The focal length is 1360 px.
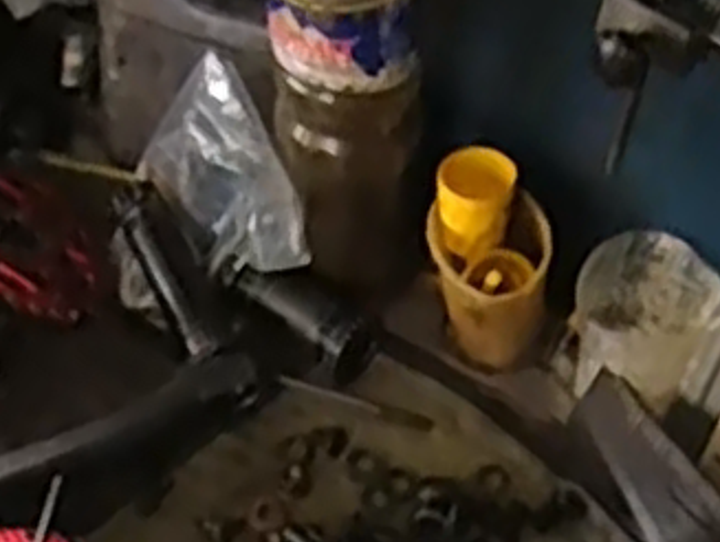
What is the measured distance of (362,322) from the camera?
743 mm

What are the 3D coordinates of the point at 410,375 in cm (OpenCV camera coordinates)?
(2.8, 5.8, 75.6)

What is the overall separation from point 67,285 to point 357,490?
0.207 meters

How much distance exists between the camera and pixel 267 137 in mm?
736

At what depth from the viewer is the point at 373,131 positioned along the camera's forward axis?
0.690m

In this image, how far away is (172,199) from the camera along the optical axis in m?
0.779

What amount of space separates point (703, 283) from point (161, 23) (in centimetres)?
31.8

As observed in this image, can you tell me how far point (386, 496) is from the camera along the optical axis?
70.8 centimetres

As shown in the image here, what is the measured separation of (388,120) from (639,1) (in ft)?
0.517

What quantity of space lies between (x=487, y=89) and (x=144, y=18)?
19.0cm

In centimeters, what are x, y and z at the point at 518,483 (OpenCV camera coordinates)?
(8.4, 11.2, 71.3)

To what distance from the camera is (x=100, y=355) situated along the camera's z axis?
30.04 inches

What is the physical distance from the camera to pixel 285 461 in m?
0.721

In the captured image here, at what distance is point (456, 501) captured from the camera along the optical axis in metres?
0.708

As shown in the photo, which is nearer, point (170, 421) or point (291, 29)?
point (291, 29)

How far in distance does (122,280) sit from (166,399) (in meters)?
0.109

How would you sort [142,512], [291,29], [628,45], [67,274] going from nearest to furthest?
[628,45], [291,29], [142,512], [67,274]

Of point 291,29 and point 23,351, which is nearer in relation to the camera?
point 291,29

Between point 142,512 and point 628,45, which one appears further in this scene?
point 142,512

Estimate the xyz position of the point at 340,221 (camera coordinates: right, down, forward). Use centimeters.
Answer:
(-1.0, -2.6, 71.3)

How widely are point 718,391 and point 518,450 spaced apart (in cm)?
11.7

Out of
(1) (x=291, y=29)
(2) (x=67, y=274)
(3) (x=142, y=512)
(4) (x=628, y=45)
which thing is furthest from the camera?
(2) (x=67, y=274)

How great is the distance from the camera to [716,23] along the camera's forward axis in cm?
57.9
